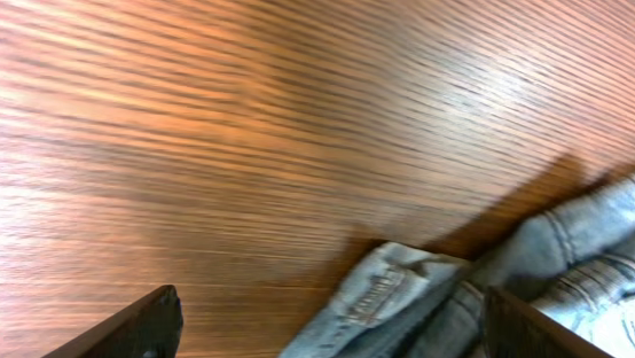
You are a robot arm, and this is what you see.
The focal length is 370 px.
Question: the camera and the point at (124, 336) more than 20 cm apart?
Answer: no

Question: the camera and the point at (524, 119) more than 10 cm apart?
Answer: yes

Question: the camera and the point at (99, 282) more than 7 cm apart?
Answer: yes

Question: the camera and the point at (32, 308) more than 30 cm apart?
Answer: no

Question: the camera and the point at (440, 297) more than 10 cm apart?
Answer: yes

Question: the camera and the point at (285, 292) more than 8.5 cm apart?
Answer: yes

